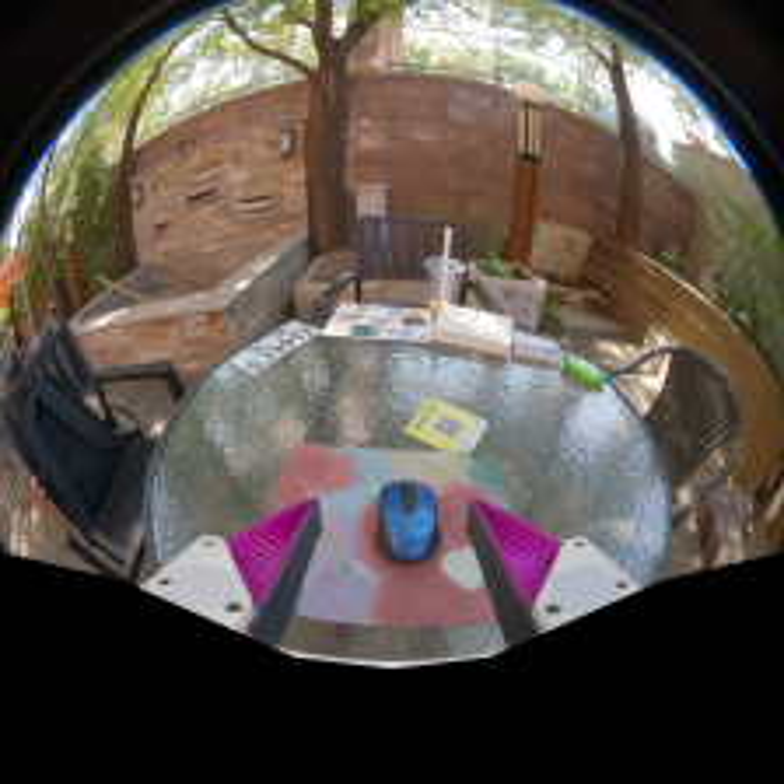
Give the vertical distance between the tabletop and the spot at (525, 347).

It's 0.020 m up.

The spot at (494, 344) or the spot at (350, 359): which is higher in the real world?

It's the spot at (494, 344).

